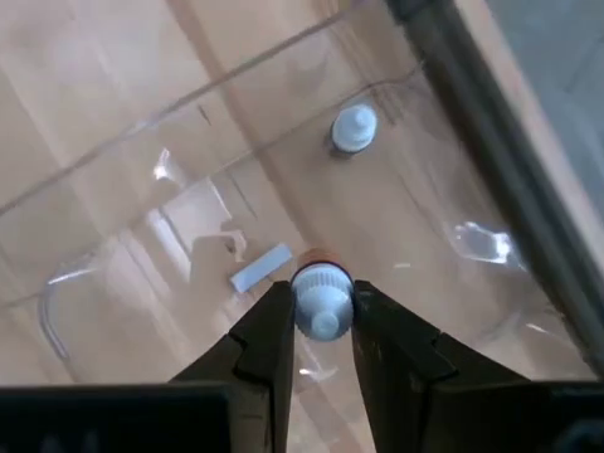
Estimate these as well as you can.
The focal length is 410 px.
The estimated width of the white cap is 2.1 cm.
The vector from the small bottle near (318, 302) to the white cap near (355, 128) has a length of 8.6 cm.
